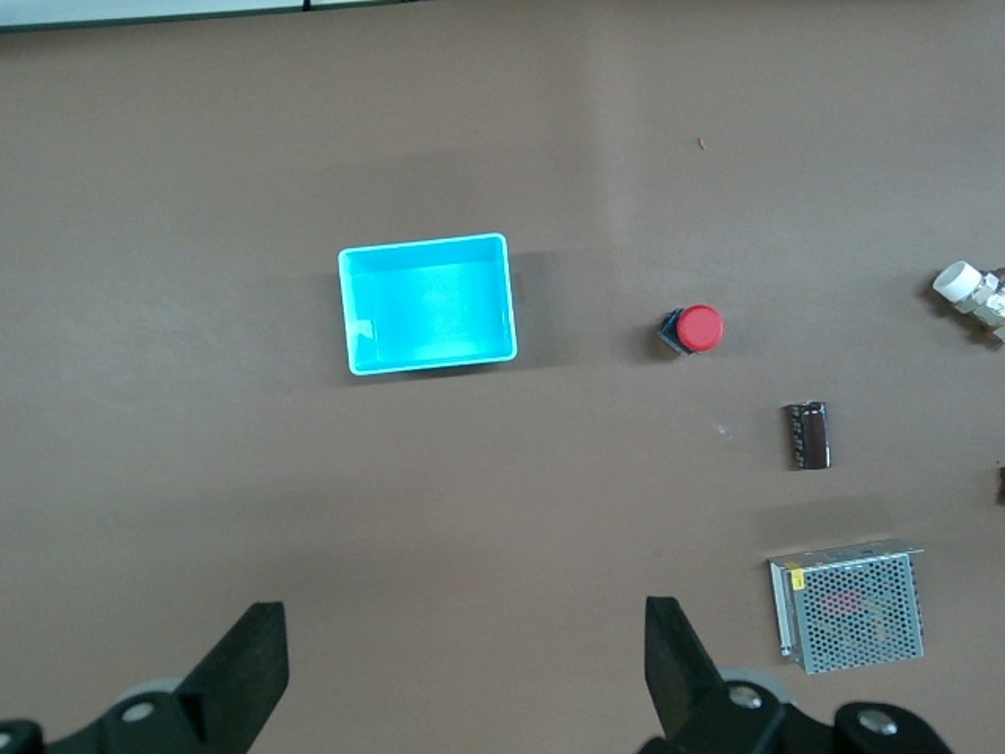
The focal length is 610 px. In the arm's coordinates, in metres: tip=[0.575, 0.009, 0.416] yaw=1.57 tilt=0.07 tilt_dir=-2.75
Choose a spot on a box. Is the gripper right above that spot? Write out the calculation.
Box: pixel (426, 307)
Going straight down, the gripper lands at: (508, 436)
Gap right in the image ≈ -0.078 m
Gap up in the image ≈ 0.126 m
Image right, in the arm's axes = (cos(yaw), sin(yaw)) = (cos(1.57), sin(1.57)) = (0.001, 1.000)
Image up, in the arm's axes = (-sin(yaw), cos(yaw)) = (-1.000, 0.001)
Move = gap right × image right + gap up × image up = -0.078 × (0.001, 1.000) + 0.126 × (-1.000, 0.001) = (-0.126, -0.078) m
Target = tip + move = (0.575, 0.009) + (-0.126, -0.078) = (0.449, -0.069) m
Length of the move = √((-0.126)² + (-0.078)²) = 0.148 m
Lined up (within 0.02 m)? 0.148 ≥ 0.02, so no
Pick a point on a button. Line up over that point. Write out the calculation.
Button: pixel (694, 330)
Going straight down, the gripper lands at: (508, 436)
Gap right in the image ≈ 0.158 m
Gap up in the image ≈ 0.095 m
Image right, in the arm's axes = (cos(yaw), sin(yaw)) = (cos(1.57), sin(1.57)) = (0.001, 1.000)
Image up, in the arm's axes = (-sin(yaw), cos(yaw)) = (-1.000, 0.001)
Move = gap right × image right + gap up × image up = 0.158 × (0.001, 1.000) + 0.095 × (-1.000, 0.001) = (-0.095, 0.158) m
Target = tip + move = (0.575, 0.009) + (-0.095, 0.158) = (0.480, 0.167) m
Length of the move = √((-0.095)² + 0.158²) = 0.184 m
Lined up to begin with (within 0.02 m)? 0.184 ≥ 0.02, so no
